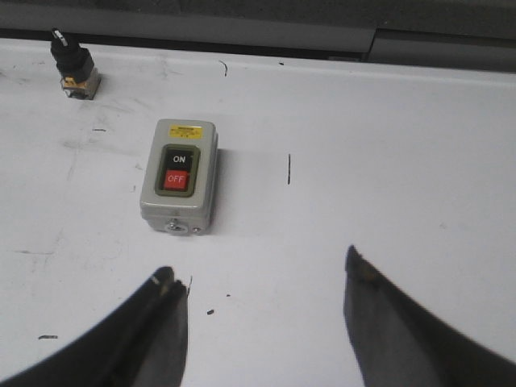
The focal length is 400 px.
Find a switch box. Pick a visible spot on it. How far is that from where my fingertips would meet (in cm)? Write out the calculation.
Where the fingertips would meet: pixel (265, 293), depth ≈ 11.7 cm
Switch box: pixel (176, 197), depth ≈ 33.1 cm
Forward = object depth - fingertip depth = 33.1 - 11.7 = 21.4 cm
Right of the fingertips ≈ -6.9 cm
Down from the fingertips ≈ -2.0 cm
Straight-line distance = √(forward² + right² + down²) = √(21.4² + (-6.9)² + (-2.0)²) = 22.6 cm
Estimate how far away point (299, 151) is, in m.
0.422
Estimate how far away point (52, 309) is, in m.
0.331
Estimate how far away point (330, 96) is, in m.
0.465
